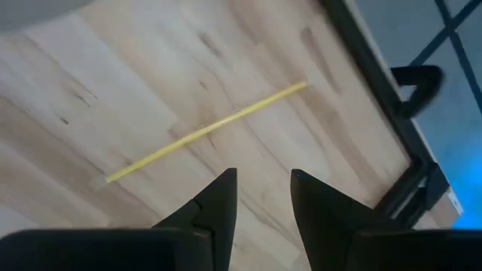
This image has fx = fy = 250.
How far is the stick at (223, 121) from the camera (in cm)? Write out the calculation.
Physical size ≈ 26.3 cm
Edge pixels: (105, 180), (305, 82)
Apparent size = sqrt((305 - 105)^2 + (180 - 82)^2) = 223 px
Depth = focal length * physical size / apparent size = 250 * 26.3 / 223 = 29.5 cm
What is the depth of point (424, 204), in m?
0.413
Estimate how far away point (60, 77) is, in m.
0.232
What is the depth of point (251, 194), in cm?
32.0
